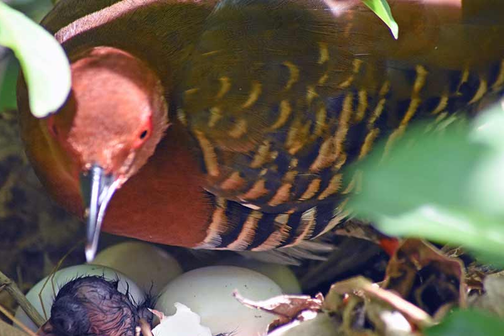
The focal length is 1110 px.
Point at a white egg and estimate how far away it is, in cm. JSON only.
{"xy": [65, 276], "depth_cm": 28.6}
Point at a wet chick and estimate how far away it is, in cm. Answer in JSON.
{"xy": [93, 313], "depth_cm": 26.9}
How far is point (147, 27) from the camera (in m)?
0.271
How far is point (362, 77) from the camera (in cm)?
26.5
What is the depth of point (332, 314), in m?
0.236
